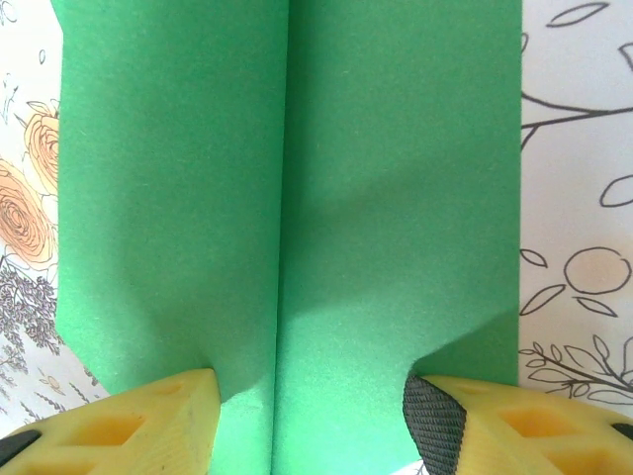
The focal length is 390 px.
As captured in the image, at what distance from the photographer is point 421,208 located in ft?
0.23

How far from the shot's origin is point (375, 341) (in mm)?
86

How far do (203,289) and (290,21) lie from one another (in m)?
0.06

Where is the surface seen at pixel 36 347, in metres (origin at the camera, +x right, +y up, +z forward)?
(-0.131, -0.051, 0.177)

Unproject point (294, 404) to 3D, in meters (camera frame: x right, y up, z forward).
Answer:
(-0.007, -0.045, 0.105)

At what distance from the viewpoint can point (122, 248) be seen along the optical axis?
0.260ft

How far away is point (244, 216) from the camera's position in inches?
3.11

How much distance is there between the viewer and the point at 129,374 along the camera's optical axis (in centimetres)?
9.0

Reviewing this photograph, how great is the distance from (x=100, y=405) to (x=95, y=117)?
0.175 feet

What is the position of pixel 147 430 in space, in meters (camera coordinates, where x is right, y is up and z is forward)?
(-0.028, -0.032, 0.063)

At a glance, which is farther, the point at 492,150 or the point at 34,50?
the point at 34,50

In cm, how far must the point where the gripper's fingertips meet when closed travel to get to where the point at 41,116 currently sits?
10.9

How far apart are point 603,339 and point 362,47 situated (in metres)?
0.07

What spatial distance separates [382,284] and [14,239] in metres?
0.14

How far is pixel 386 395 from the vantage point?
0.09m

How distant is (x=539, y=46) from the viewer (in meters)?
0.06

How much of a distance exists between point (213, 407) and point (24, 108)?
0.10 metres

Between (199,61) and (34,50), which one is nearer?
(199,61)

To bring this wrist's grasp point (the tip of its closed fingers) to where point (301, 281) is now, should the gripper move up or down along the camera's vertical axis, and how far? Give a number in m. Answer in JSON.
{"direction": "up", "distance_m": 0.025}

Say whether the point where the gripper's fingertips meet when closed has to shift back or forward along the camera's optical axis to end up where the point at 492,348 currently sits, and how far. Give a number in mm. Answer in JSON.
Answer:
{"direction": "back", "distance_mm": 17}

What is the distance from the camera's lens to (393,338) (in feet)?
0.28

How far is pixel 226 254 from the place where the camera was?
8.1 centimetres

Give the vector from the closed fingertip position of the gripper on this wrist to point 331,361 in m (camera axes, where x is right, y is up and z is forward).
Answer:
(0.002, 0.005, 0.000)

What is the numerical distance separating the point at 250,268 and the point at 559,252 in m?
0.06

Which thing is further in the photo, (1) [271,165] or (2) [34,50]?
(2) [34,50]
